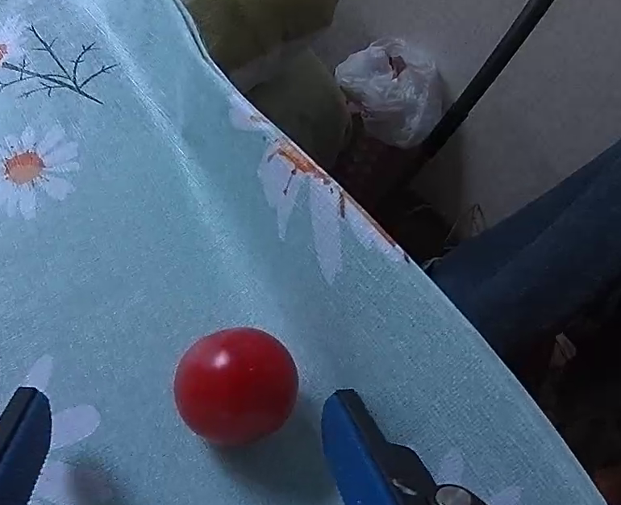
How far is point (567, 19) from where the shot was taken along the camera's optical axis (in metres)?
0.474

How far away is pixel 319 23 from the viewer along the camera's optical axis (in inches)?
18.05

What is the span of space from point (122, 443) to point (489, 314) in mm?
267

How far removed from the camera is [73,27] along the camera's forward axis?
0.638 feet

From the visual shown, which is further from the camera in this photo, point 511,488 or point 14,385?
point 14,385

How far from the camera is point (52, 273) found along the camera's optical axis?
0.138 meters

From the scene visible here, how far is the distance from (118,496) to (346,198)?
0.096 m

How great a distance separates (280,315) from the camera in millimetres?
144

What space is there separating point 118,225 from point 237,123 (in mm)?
55

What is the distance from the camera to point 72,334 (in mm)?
131

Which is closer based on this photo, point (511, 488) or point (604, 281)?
point (511, 488)

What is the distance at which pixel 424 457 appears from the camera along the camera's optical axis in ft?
0.334

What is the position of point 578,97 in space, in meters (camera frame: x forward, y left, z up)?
(0.512, -0.333, 0.181)

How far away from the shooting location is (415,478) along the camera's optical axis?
0.278ft

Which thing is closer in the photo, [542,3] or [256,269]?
[256,269]

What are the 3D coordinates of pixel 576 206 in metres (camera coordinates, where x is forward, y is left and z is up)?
(0.256, -0.156, 0.027)

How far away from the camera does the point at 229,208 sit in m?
0.154

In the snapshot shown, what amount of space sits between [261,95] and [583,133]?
391 millimetres

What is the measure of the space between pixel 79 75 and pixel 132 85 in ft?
0.081

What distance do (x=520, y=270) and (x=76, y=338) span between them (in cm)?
26.0

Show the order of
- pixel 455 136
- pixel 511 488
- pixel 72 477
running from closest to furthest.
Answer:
pixel 511 488 < pixel 72 477 < pixel 455 136

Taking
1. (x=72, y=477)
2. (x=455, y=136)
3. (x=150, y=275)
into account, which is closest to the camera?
(x=72, y=477)

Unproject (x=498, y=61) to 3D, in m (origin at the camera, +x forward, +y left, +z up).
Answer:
(0.381, -0.168, 0.159)
